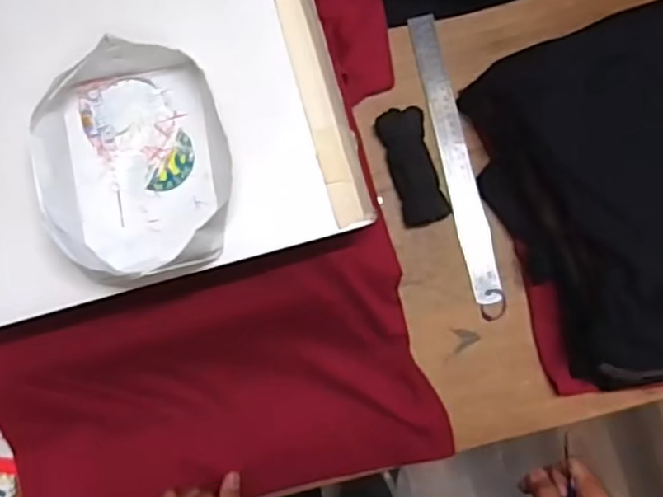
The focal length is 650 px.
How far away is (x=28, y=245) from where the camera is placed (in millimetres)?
551

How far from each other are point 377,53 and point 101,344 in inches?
17.26

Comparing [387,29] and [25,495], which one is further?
[387,29]

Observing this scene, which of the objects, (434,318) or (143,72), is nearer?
(143,72)

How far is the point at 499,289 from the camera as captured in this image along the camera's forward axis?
2.380ft

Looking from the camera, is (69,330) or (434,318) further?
(434,318)

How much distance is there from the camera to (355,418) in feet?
2.261

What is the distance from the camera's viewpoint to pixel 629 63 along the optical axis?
66.9cm

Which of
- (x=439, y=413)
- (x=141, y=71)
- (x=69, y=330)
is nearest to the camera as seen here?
(x=141, y=71)

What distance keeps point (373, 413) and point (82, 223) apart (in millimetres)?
352

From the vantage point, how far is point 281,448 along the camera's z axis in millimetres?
684

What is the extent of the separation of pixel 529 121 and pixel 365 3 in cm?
22.6

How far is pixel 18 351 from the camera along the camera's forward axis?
0.619 m

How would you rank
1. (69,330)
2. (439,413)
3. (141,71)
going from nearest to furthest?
1. (141,71)
2. (69,330)
3. (439,413)

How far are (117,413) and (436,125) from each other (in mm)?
464

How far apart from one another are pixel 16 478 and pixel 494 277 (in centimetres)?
55.9

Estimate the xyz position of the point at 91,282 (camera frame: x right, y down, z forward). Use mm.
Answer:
(-211, 30, 547)

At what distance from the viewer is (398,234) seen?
2.394 feet

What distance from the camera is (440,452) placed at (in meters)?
0.692

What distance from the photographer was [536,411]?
71.6cm

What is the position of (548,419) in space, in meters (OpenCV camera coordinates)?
(0.221, 0.180, 0.721)

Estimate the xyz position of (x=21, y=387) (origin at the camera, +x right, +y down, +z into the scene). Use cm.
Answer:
(-32.2, 14.4, 63.4)

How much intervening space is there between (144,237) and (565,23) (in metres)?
0.519
